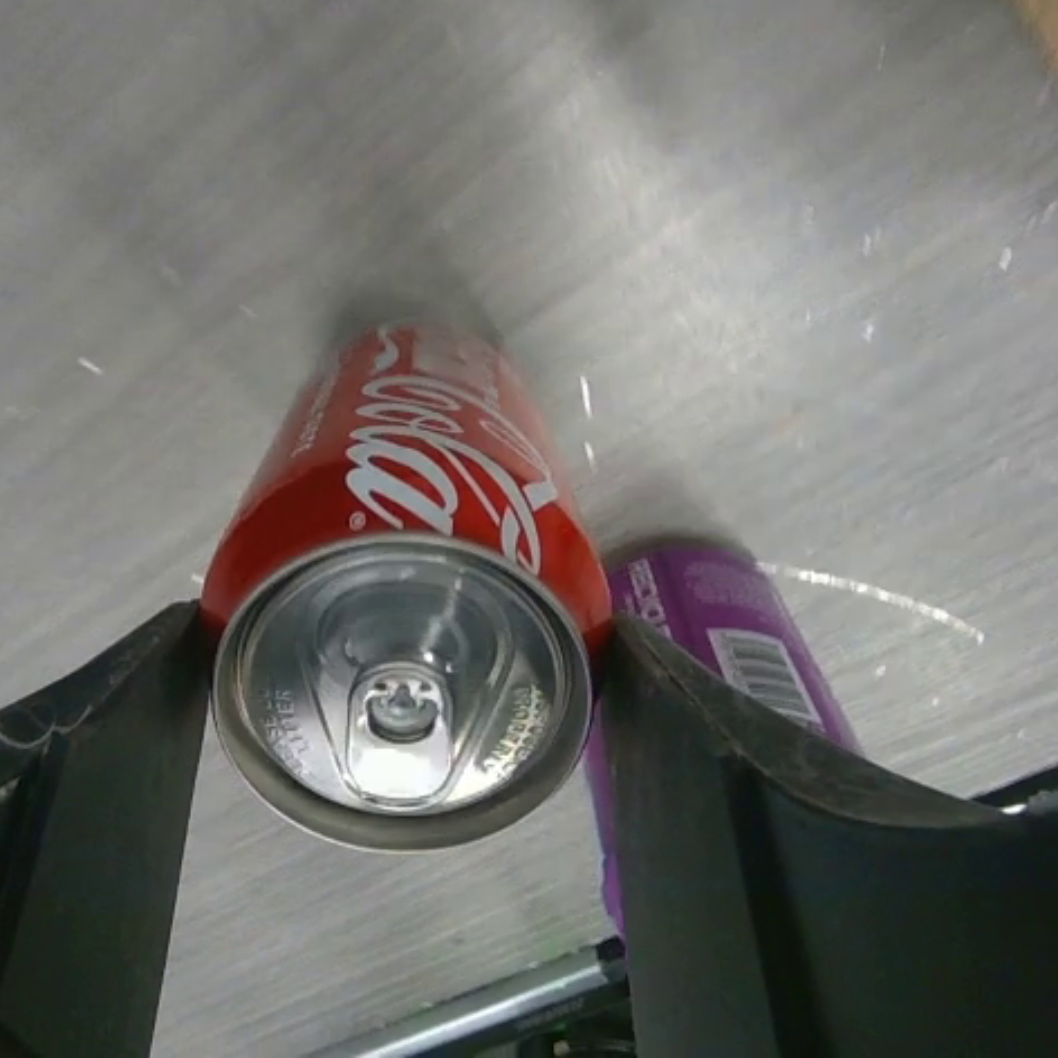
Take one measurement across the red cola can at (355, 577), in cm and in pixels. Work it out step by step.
Actual span ≈ 5.8 cm
Edges: (219, 549), (607, 630)
Span in the image = sqrt((607 - 219)^2 + (630 - 549)^2) = 396 px
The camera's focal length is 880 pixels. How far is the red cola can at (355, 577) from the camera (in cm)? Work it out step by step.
Distance = focal length * actual span / span in the image = 880 * 5.8 / 396 = 12.9 cm
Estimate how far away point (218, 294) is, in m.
0.23
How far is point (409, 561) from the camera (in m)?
0.12
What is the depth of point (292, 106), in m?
0.21
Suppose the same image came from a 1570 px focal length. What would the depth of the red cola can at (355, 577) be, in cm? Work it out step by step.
Distance = focal length * actual span / span in the image = 1570 * 5.8 / 396 = 23.0 cm
